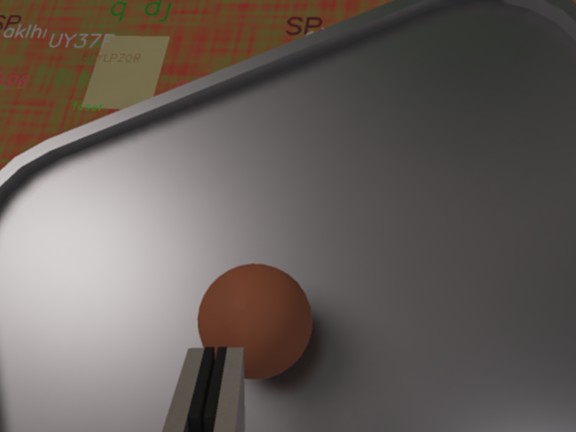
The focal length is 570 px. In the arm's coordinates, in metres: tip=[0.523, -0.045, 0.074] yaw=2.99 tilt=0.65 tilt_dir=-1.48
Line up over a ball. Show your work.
Ball: pixel (257, 318)
Going straight down, the gripper lands at: (279, 414)
Offset right in the picture ≈ 0.000 m
Offset up in the picture ≈ 0.028 m
Picture right, in the arm's axes = (cos(yaw), sin(yaw)) = (cos(2.99), sin(2.99)) = (-0.989, 0.151)
Picture up, in the arm's axes = (-sin(yaw), cos(yaw)) = (-0.151, -0.989)
Move = offset right * picture right + offset up * picture up = 0.000 * (-0.989, 0.151) + 0.028 * (-0.151, -0.989) = (-0.004, -0.028) m
New position = tip + move = (0.523, -0.045) + (-0.004, -0.028) = (0.519, -0.073) m
Distance to move = sqrt((-0.004)^2 + (-0.028)^2) = 0.028 m
Lined up to begin with (within 0.02 m)? 0.028 >= 0.02, so no
